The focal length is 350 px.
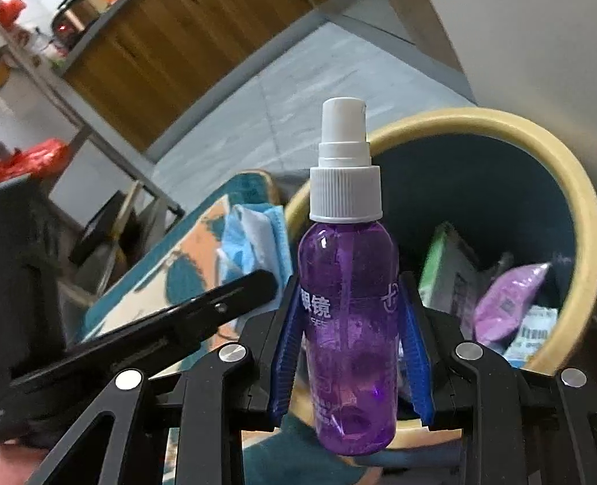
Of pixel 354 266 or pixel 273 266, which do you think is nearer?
pixel 354 266

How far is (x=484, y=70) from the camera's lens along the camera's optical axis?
0.735 feet

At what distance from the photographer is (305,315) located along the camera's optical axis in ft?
0.36

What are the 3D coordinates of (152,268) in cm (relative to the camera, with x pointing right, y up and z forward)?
(-23.1, -4.5, 52.6)

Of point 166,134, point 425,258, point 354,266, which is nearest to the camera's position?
point 354,266

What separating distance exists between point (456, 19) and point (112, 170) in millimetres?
1653

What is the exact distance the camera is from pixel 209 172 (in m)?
1.24

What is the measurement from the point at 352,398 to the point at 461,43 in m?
0.26

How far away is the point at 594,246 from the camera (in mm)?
133

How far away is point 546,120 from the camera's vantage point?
18.5cm

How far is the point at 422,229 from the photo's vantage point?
358 mm

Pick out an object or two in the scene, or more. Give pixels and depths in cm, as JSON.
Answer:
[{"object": "green box", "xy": [446, 267], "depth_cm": 31.8}, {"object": "pink wrapper", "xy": [510, 297], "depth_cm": 29.1}, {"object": "bin", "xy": [587, 233], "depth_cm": 13.9}, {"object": "purple spray bottle", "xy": [349, 307], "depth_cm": 9.9}]

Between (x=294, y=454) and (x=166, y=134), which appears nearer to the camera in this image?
(x=294, y=454)

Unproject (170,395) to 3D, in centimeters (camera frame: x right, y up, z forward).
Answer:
(-3.2, -3.8, 7.7)

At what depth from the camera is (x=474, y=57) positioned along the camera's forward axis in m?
0.22

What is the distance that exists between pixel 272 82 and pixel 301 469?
1.44 m

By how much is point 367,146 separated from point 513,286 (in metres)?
0.27

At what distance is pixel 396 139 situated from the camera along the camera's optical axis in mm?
289
